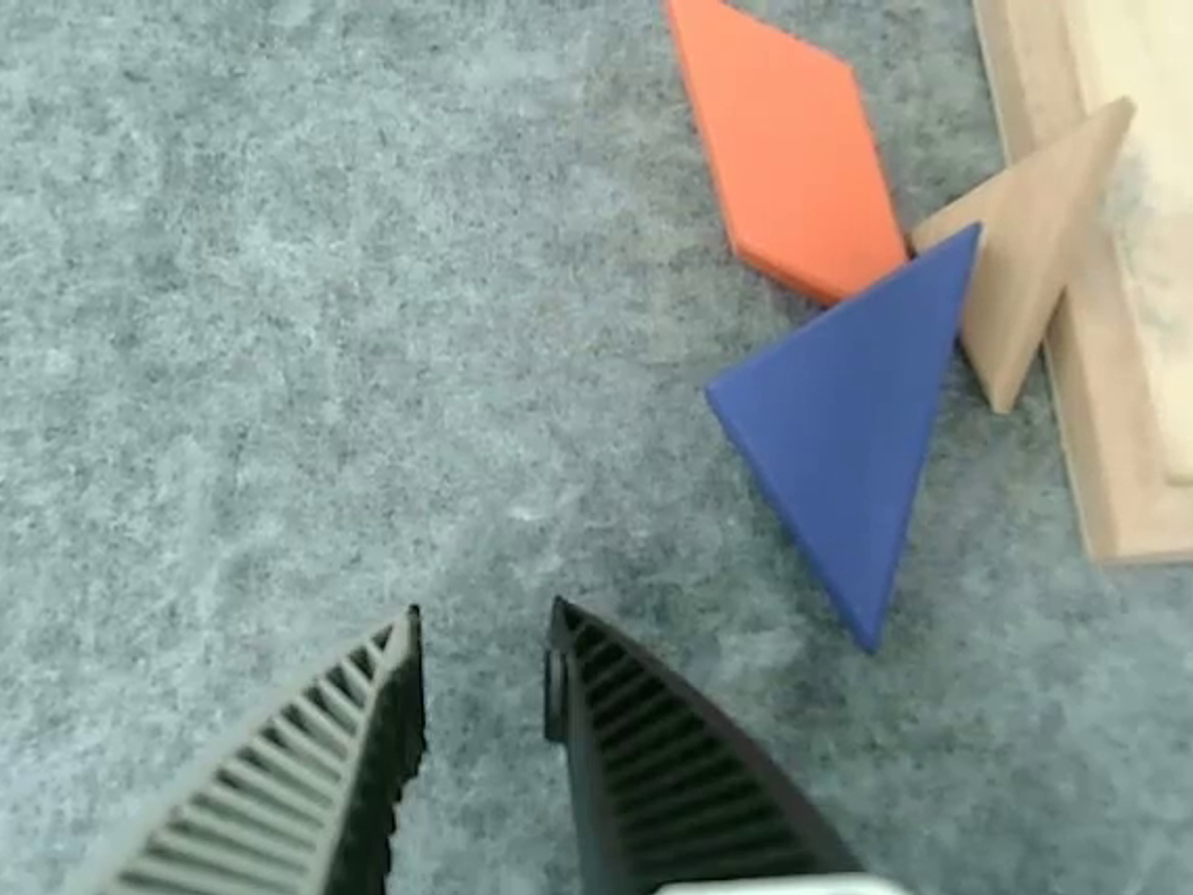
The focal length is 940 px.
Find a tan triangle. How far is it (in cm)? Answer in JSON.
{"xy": [1030, 242], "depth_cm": 14.6}
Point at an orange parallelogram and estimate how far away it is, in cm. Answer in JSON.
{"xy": [785, 141], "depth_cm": 15.6}
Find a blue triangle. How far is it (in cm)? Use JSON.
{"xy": [858, 424], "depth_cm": 14.3}
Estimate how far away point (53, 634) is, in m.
0.154
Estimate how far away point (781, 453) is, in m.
0.145
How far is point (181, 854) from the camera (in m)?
0.086
